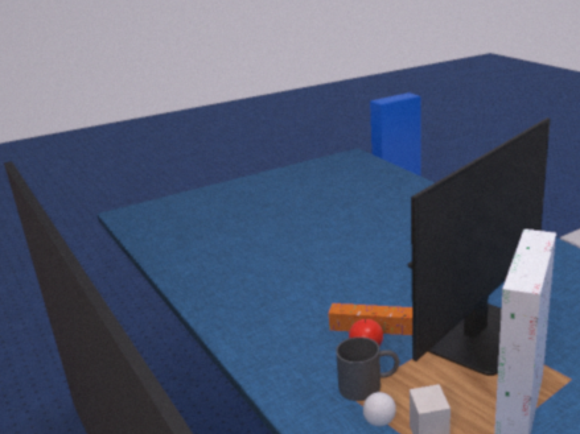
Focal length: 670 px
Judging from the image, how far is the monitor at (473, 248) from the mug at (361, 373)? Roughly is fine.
Best guess: 0.3 m.
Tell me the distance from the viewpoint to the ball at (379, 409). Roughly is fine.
I'd estimate 1.1 m.
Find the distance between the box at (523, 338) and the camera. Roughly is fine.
Looks like 1.0 m.
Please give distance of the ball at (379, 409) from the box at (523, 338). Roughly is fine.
Looks like 0.3 m.
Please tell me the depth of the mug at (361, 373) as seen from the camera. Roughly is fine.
1.2 m or so.
